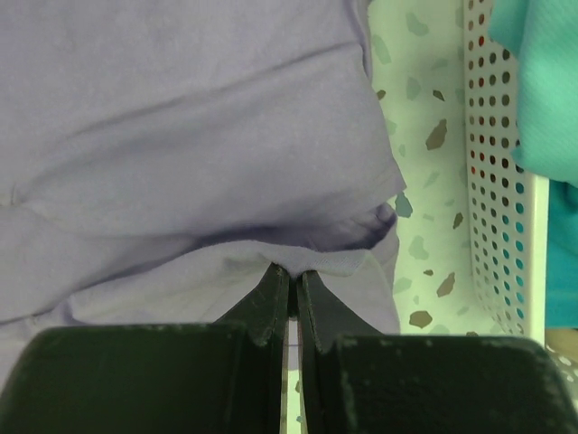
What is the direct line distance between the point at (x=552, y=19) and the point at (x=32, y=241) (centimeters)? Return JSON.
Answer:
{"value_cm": 26.9}
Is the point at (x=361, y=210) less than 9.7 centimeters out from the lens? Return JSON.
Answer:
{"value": false}
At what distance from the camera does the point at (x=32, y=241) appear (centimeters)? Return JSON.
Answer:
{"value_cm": 20.6}
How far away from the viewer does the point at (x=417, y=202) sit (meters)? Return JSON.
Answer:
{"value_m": 0.257}
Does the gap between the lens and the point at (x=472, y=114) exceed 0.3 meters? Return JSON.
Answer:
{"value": false}
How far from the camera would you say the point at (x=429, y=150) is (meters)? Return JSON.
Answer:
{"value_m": 0.247}
